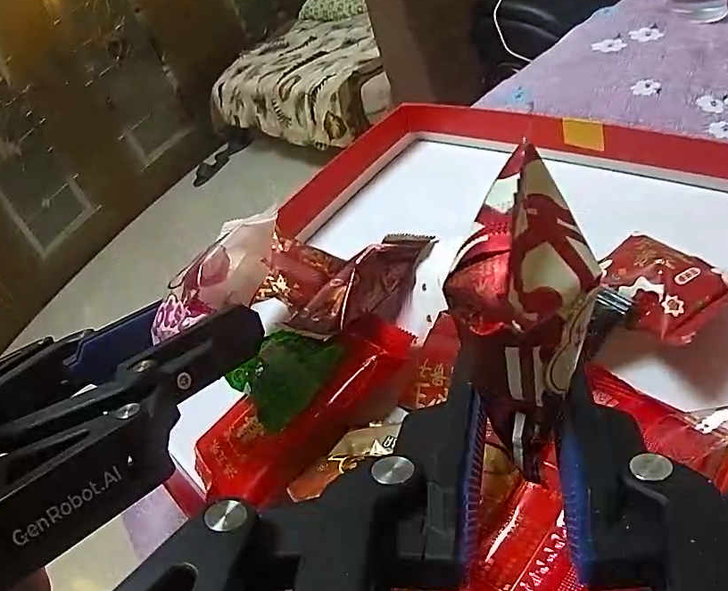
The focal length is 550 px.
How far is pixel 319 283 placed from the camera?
0.851 ft

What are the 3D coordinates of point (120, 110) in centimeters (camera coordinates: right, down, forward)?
(-136.3, -91.4, 264.6)

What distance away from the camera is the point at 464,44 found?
1321mm

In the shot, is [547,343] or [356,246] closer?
[547,343]

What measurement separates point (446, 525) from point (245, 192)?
239.5 cm

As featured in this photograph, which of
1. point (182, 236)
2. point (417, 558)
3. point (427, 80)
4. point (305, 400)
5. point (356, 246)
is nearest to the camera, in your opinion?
point (417, 558)

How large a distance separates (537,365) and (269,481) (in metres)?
0.146

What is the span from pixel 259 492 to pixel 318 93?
172.7 centimetres

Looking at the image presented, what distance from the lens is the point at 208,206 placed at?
2.458 metres

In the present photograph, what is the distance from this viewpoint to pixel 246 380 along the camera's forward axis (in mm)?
227

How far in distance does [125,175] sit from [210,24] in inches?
37.25

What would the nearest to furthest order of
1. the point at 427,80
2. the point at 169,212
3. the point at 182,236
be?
the point at 427,80
the point at 182,236
the point at 169,212

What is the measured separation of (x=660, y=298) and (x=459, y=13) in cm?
132.3

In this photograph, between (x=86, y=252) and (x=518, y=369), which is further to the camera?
(x=86, y=252)

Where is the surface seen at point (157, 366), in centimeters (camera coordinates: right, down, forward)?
(-6.1, 2.2, 15.2)

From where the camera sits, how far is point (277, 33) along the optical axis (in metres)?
2.659

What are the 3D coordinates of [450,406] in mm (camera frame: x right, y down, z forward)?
(15, 21, 100)

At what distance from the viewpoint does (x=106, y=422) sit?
120 mm

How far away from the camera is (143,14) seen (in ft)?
8.244

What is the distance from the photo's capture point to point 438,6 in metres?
1.234

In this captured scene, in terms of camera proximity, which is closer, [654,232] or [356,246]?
[654,232]

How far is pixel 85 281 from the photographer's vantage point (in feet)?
8.578

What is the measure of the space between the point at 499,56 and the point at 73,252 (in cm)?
246.9
